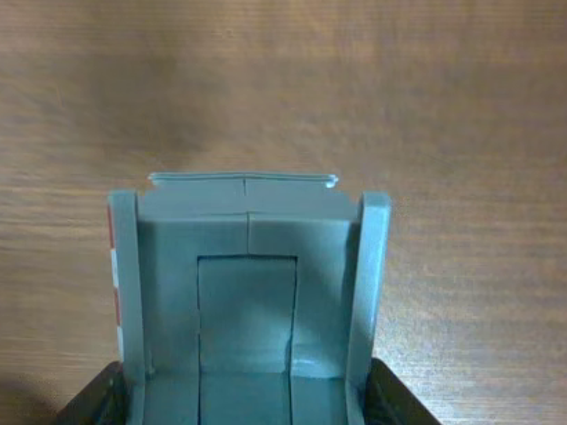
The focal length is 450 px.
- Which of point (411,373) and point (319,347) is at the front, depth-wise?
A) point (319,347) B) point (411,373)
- A) point (319,347)
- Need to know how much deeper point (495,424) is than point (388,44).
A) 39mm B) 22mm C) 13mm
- A) 39mm
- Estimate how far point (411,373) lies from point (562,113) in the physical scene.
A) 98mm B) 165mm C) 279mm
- B) 165mm
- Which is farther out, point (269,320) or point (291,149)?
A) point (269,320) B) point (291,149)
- B) point (291,149)
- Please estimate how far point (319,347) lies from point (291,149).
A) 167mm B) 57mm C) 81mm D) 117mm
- A) 167mm
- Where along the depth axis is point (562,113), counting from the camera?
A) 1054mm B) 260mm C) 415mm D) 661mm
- B) 260mm
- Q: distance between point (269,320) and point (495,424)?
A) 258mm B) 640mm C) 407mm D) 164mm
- A) 258mm
